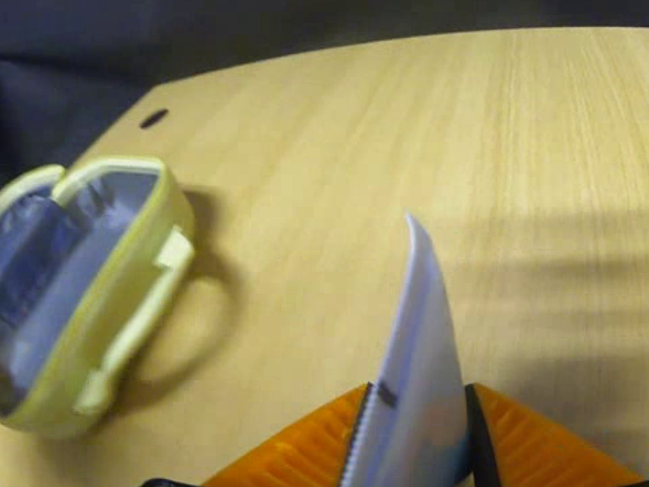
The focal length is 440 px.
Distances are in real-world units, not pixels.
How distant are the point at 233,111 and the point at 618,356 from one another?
0.53m

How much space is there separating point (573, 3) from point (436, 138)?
0.26 m

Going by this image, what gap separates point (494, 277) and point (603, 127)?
0.600 ft

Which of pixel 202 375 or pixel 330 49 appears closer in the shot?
pixel 202 375

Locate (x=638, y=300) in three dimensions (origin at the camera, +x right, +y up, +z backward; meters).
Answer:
(0.175, -0.042, -0.198)

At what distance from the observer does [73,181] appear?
0.44m

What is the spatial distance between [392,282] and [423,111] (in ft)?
0.69

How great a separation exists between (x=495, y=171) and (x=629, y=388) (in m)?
0.20

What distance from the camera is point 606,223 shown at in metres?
0.24

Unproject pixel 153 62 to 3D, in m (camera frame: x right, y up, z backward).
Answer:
(-0.315, 0.341, -0.659)

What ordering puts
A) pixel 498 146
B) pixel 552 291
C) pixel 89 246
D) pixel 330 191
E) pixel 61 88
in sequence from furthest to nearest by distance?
pixel 61 88
pixel 89 246
pixel 330 191
pixel 498 146
pixel 552 291

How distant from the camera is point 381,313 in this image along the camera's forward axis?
0.27m

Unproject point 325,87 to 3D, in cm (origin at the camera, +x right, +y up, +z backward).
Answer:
(-0.5, 21.2, -49.6)

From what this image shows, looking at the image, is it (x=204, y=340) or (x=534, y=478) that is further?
(x=204, y=340)

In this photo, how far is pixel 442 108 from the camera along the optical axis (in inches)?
14.99

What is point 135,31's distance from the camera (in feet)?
1.95

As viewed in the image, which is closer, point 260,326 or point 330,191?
point 260,326

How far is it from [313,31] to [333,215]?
1.138ft

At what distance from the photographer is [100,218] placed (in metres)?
0.47

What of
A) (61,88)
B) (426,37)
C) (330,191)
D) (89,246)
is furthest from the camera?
(61,88)

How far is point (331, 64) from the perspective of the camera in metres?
0.53

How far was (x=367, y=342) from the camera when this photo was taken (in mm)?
256

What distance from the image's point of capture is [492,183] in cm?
29.9
